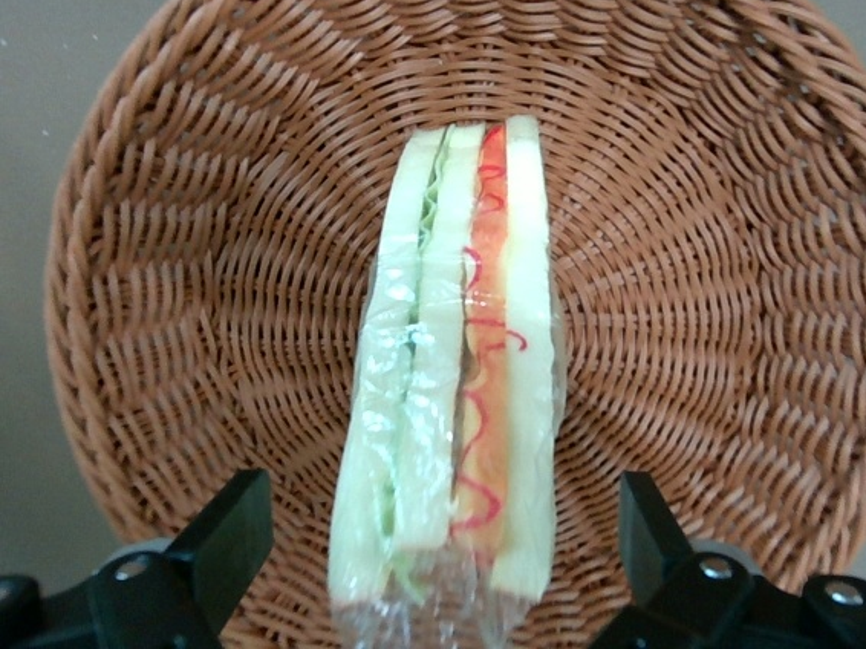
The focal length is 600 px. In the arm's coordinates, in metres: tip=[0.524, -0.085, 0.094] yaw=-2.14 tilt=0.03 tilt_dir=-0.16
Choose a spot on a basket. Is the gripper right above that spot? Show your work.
Basket: at (736, 222)
Where the gripper would land: (449, 479)
Offset right in the picture ≈ 0.108 m
Offset up in the picture ≈ 0.068 m
Picture right, in the arm's axes = (cos(yaw), sin(yaw)) = (cos(-2.14), sin(-2.14)) = (-0.539, -0.842)
Picture up, in the arm's axes = (-sin(yaw), cos(yaw)) = (0.842, -0.539)
Move = offset right · picture right + offset up · picture up = 0.108 · (-0.539, -0.842) + 0.068 · (0.842, -0.539) = (-0.001, -0.128) m
New position = tip + move = (0.524, -0.085) + (-0.001, -0.128) = (0.523, -0.213) m
Distance to move = √((-0.001)² + (-0.128)²) = 0.128 m
Lined up (within 0.02 m)? 0.128 ≥ 0.02, so no
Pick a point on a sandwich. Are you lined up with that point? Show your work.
Sandwich: at (452, 389)
Where the gripper would land: (449, 479)
Offset right in the picture ≈ 0.002 m
Offset up in the picture ≈ 0.030 m
Picture right, in the arm's axes = (cos(yaw), sin(yaw)) = (cos(-2.14), sin(-2.14)) = (-0.539, -0.842)
Picture up, in the arm's axes = (-sin(yaw), cos(yaw)) = (0.842, -0.539)
Move = offset right · picture right + offset up · picture up = 0.002 · (-0.539, -0.842) + 0.030 · (0.842, -0.539) = (0.024, -0.018) m
New position = tip + move = (0.524, -0.085) + (0.024, -0.018) = (0.548, -0.103) m
Distance to move = √(0.024² + (-0.018)²) = 0.030 m
Lined up (within 0.02 m)? 0.030 ≥ 0.02, so no
